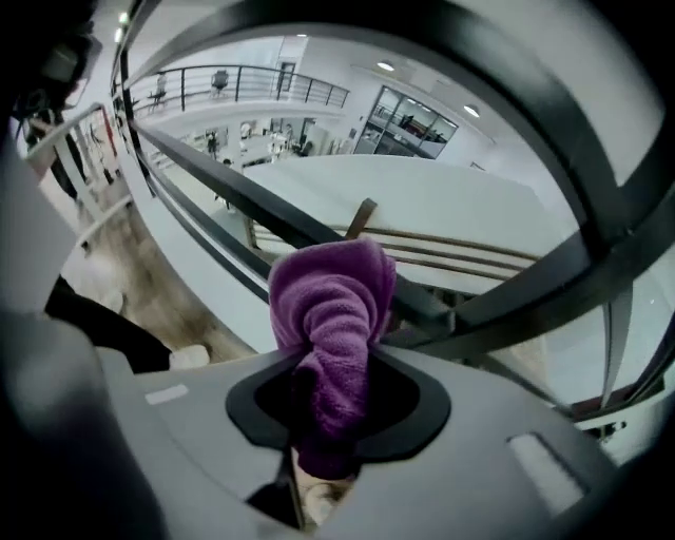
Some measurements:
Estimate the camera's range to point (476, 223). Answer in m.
1.2 m
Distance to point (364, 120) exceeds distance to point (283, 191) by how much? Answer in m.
3.1 m
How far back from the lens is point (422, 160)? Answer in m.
1.1 m
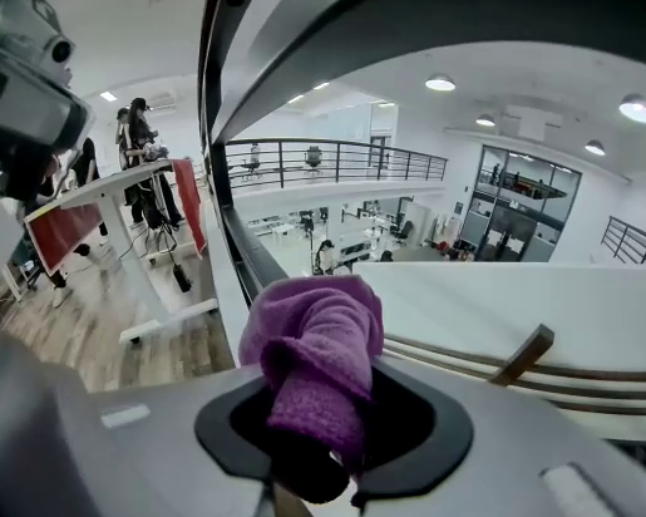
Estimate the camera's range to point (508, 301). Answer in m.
1.0 m
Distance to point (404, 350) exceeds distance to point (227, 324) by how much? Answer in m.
1.2 m
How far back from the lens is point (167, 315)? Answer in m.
0.8 m
